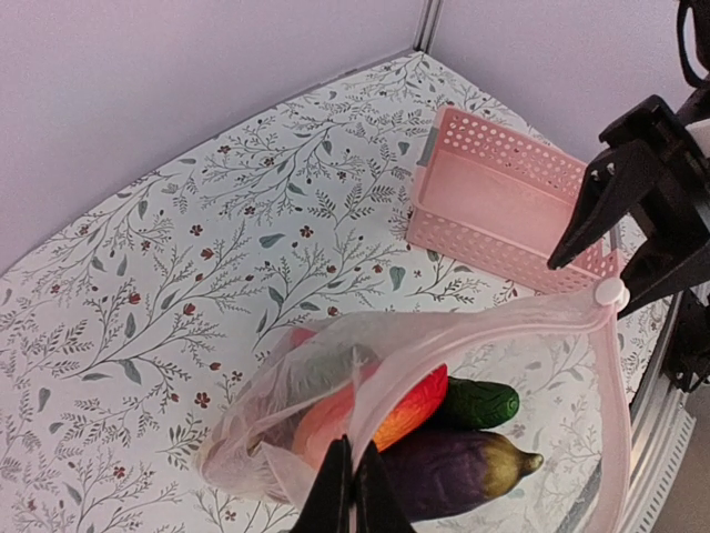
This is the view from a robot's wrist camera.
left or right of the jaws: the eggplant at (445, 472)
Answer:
Looks like right.
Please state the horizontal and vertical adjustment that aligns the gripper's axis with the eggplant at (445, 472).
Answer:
Move 5.2 cm to the right and 10.0 cm down.
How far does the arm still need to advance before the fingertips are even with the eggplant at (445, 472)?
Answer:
I'd say 5.5 cm.
